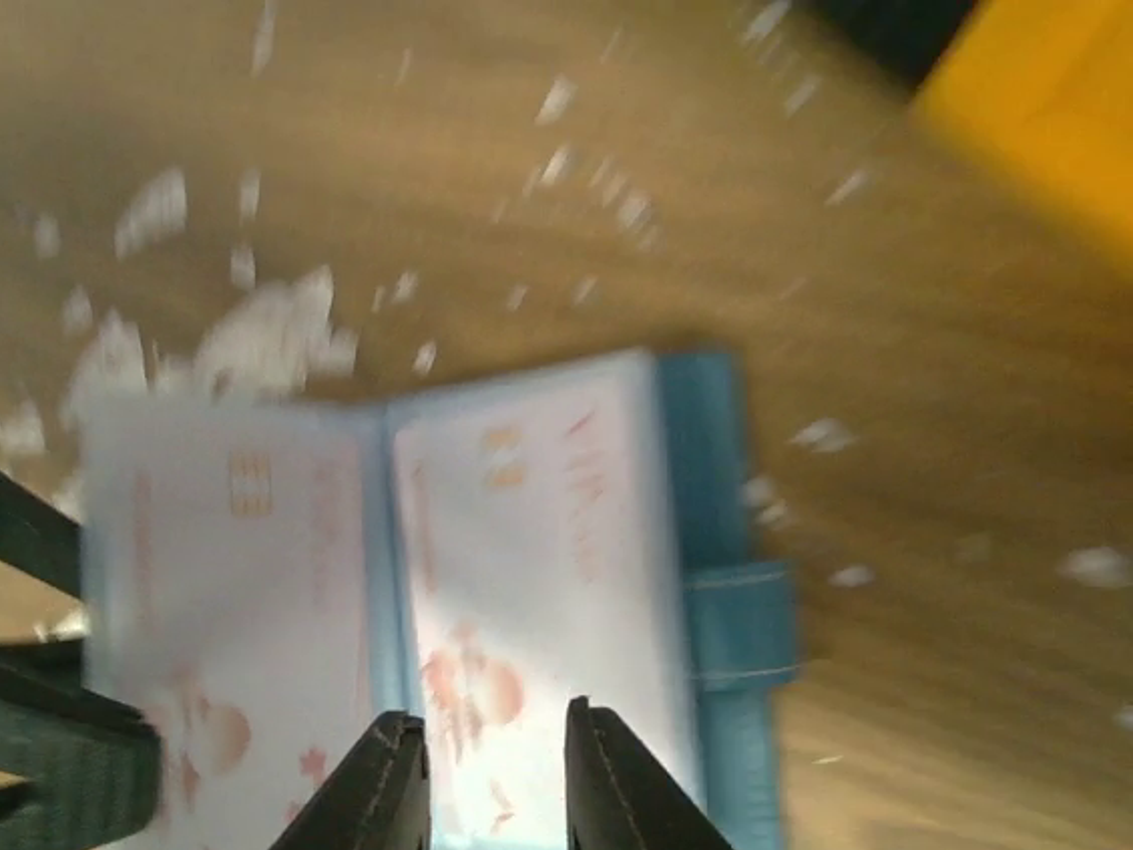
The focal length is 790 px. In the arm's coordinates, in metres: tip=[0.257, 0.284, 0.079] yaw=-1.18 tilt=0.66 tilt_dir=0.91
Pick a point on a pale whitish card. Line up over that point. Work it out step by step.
Pale whitish card: pixel (175, 638)
Spot straight below the gripper: (597, 692)
Gap right in the image ~ -0.072 m
Gap up in the image ~ 0.010 m
Image right, in the arm's axes = (cos(yaw), sin(yaw)) = (cos(-1.18), sin(-1.18)) = (0.381, -0.925)
Image up, in the arm's axes = (-sin(yaw), cos(yaw)) = (0.925, 0.381)
Move = gap right * image right + gap up * image up = -0.072 * (0.381, -0.925) + 0.010 * (0.925, 0.381) = (-0.018, 0.070) m
New position = tip + move = (0.257, 0.284) + (-0.018, 0.070) = (0.239, 0.354) m
Distance to move = sqrt((-0.018)**2 + 0.070**2) = 0.072 m
Lined up before moving (within 0.02 m)? 0.072 >= 0.02, so no
